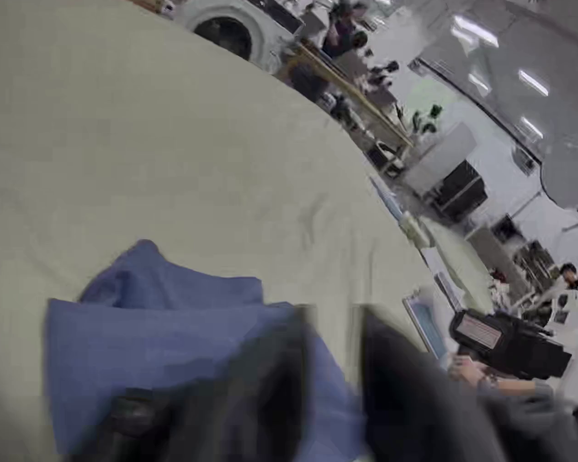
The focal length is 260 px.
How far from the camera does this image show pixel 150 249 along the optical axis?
195 mm

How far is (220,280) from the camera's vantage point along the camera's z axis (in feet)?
0.73

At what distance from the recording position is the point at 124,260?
174mm

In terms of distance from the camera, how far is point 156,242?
0.663 feet

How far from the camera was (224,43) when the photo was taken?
1.08 meters

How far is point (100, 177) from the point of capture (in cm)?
19.3
